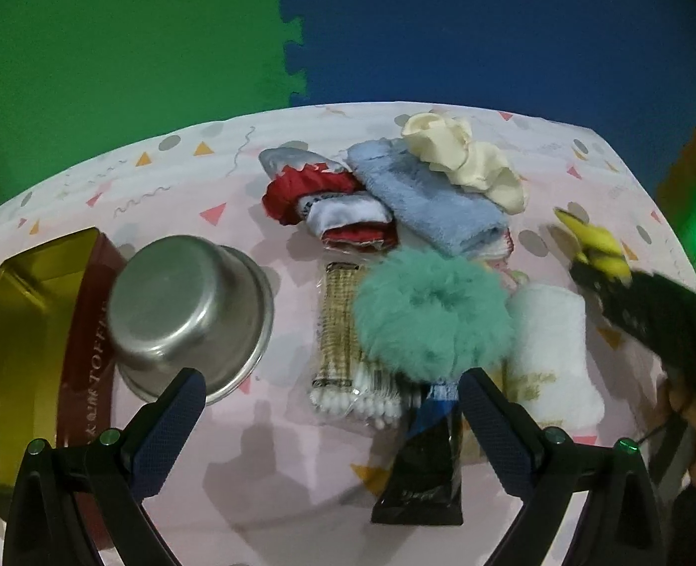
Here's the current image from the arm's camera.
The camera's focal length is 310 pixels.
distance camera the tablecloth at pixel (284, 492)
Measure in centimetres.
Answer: 13.9
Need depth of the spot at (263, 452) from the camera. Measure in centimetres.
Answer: 15.1
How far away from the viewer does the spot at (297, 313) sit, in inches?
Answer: 7.8
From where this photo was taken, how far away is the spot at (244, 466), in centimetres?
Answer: 14.6
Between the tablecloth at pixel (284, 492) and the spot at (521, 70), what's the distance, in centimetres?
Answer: 53.8
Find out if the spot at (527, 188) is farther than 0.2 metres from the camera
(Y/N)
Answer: Y
